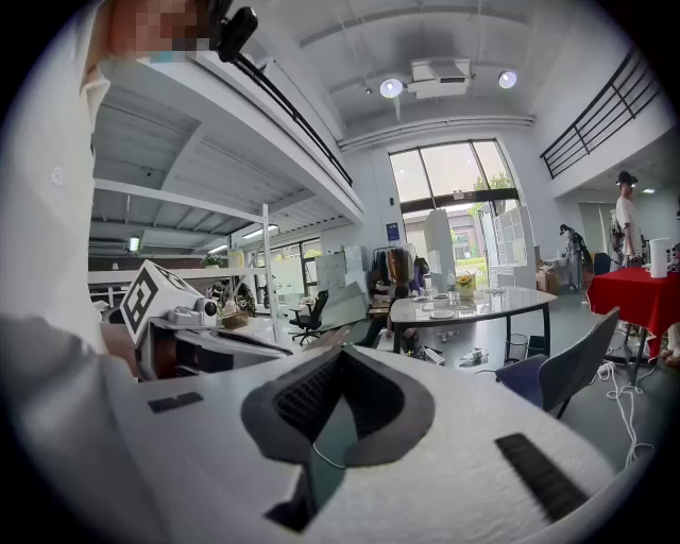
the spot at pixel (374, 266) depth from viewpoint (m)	4.05
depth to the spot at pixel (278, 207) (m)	3.02
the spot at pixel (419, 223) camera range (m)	4.12
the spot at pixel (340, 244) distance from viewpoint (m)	4.57
